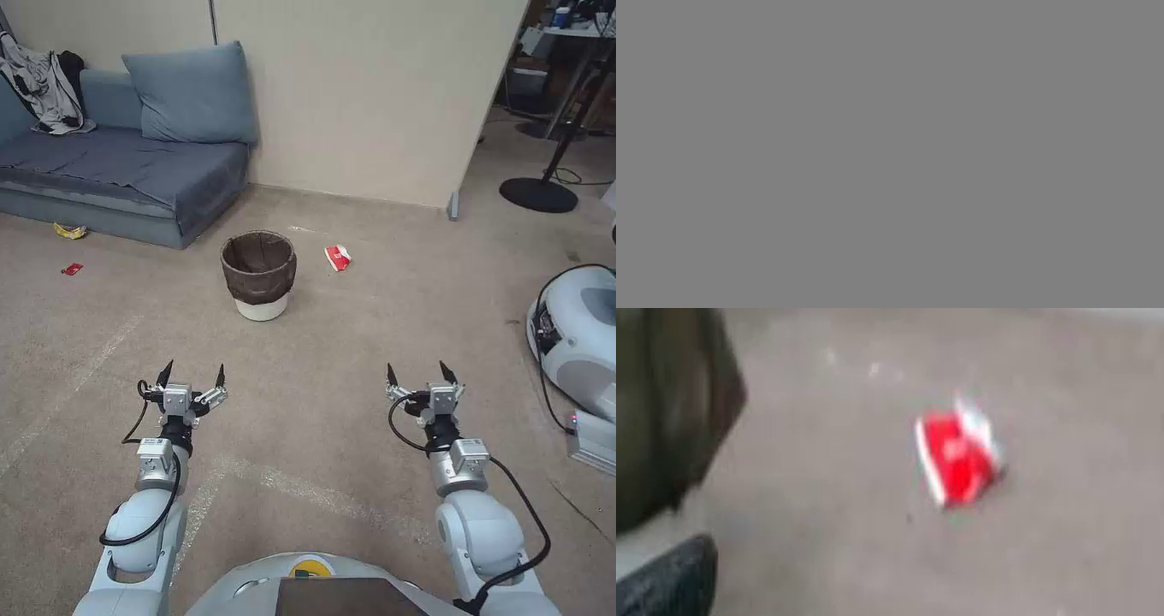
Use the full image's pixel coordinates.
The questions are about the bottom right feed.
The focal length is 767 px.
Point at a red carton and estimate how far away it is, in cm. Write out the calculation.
Pixel: (957, 451)
Opposite edges: (922, 468), (995, 437)
Size in the image = sqrt((995 - 922)**2 + (468 - 437)**2) = 79 px
Physical size ~ 9.7 cm
Depth = focal length * physical size / size in the image = 767 * 9.7 / 79 = 94.2 cm
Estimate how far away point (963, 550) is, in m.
0.852
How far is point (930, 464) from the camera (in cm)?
97.5
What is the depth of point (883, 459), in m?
0.999
